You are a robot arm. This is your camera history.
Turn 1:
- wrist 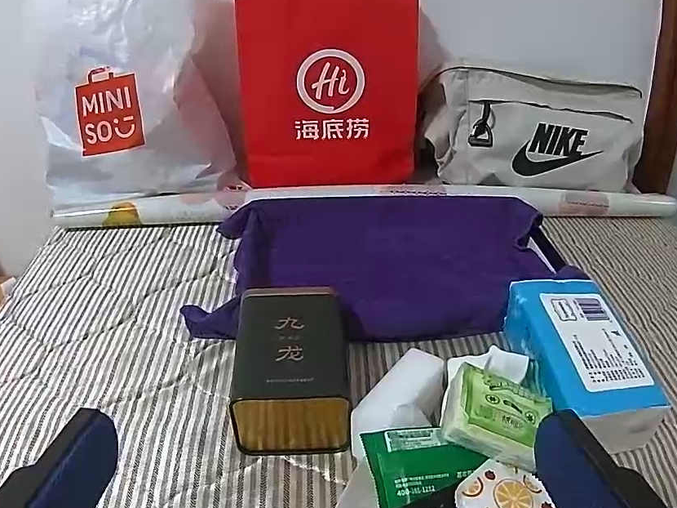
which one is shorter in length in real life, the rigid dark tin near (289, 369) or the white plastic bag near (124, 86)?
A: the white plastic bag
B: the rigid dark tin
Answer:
B
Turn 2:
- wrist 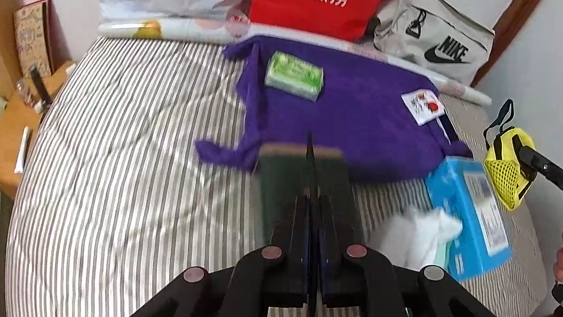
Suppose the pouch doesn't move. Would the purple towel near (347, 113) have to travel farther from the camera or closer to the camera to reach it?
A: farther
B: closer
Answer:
B
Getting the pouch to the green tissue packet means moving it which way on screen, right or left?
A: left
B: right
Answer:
A
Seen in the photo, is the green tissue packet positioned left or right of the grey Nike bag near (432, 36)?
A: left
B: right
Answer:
A
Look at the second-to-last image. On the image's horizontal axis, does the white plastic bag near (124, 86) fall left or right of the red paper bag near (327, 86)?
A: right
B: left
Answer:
B
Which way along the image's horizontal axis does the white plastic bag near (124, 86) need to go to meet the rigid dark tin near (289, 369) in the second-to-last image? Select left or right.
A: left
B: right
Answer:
B
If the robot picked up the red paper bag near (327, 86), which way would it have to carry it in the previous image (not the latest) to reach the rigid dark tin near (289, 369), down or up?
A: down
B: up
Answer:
A
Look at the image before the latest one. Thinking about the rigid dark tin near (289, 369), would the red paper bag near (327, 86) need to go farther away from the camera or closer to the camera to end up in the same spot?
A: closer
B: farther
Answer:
A
